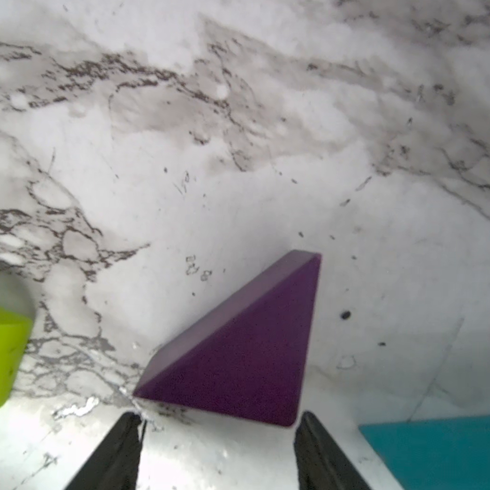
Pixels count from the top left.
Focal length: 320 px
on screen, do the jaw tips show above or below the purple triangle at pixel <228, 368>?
below
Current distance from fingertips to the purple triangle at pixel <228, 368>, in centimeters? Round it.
~2 cm
